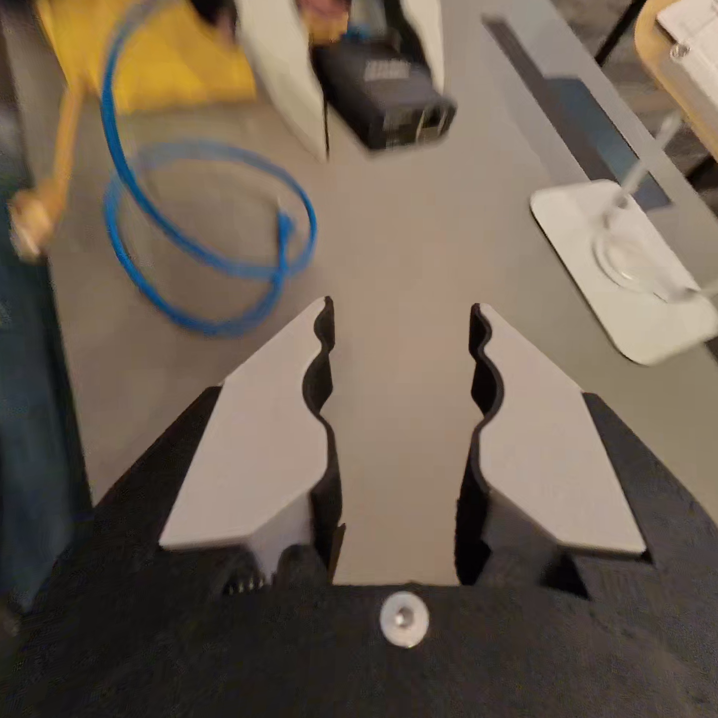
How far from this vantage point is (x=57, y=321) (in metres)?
0.34

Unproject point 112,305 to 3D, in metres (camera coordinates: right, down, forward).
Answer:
(-0.178, -0.041, 0.319)

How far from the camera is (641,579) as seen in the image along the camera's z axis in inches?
2.16

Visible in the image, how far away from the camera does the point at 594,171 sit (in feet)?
1.61

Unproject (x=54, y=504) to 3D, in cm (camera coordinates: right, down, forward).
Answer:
(-19.0, 9.1, 28.4)

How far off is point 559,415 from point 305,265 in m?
0.31

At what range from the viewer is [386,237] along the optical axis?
1.270ft

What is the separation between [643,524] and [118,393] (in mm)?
314

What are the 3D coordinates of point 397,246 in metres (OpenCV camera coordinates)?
(0.041, -0.111, 0.386)

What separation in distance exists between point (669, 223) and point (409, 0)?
1.622 feet

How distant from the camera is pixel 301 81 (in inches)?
6.64

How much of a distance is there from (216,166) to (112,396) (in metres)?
0.22

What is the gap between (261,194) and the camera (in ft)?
1.25

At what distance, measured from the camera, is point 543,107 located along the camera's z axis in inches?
20.49

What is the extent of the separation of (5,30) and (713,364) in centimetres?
77.2

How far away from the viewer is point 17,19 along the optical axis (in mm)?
400

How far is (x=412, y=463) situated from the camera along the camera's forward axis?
31.0 cm

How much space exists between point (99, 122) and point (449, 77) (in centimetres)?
40.4
